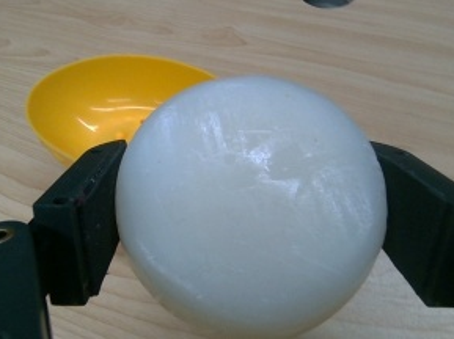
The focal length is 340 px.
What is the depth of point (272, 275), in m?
0.069
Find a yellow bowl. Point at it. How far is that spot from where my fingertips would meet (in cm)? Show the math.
Where the fingertips would meet: pixel (241, 170), depth ≈ 11.2 cm
Yellow bowl: pixel (106, 104), depth ≈ 20.8 cm
Ahead = object depth - fingertip depth = 20.8 - 11.2 = 9.6 cm
Right of the fingertips ≈ -7.5 cm
Down from the fingertips ≈ -3.5 cm
Straight-line distance = √(ahead² + right² + down²) = √(9.6² + (-7.5)² + (-3.5)²) = 12.7 cm
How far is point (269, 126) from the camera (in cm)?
7.8
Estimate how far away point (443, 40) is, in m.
0.259
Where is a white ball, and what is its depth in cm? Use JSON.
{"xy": [252, 204], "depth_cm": 7.2}
